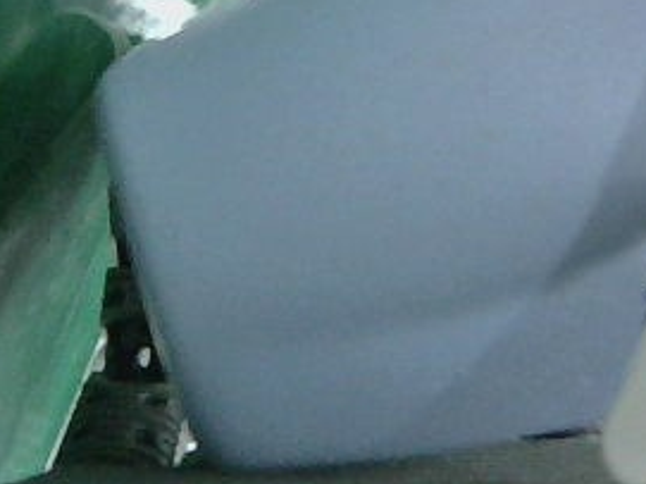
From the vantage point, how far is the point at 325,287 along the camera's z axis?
0.12 metres

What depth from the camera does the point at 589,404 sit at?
0.429 feet

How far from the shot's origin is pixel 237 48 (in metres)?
0.13

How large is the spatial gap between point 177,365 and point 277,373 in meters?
0.01

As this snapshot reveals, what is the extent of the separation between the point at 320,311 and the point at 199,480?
2.5cm

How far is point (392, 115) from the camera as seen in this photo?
121mm

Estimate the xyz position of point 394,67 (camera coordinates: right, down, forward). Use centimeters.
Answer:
(0.8, -1.9, 12.2)

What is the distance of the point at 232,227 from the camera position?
0.13m

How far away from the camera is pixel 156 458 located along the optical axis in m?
0.16

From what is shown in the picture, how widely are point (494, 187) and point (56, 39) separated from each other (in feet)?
0.26

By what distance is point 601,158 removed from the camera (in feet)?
0.39

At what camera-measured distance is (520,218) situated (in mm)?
121

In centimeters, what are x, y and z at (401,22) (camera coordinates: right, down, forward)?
(0.9, -2.5, 12.3)

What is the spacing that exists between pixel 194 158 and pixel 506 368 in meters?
0.04

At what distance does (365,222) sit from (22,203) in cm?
8.1

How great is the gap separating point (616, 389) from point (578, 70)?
37 mm

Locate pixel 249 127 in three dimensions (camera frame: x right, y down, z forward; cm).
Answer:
(-0.8, -1.3, 12.6)

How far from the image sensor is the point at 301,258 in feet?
0.41
